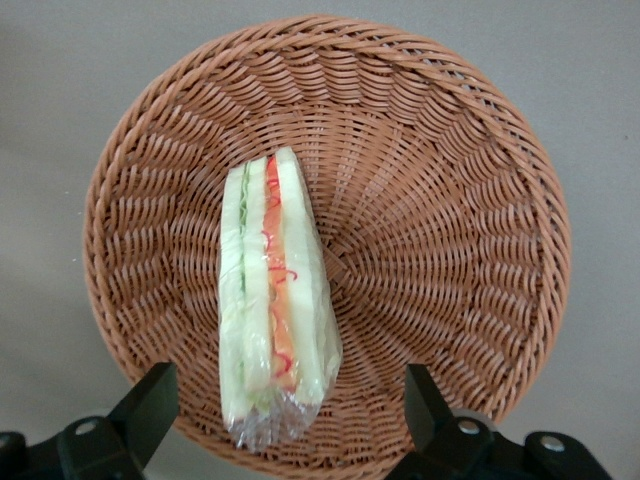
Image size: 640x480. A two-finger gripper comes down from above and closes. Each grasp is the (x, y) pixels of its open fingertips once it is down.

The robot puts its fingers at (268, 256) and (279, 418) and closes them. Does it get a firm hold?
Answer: No

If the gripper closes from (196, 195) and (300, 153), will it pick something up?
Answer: No

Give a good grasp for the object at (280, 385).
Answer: [[201, 341], [348, 323]]

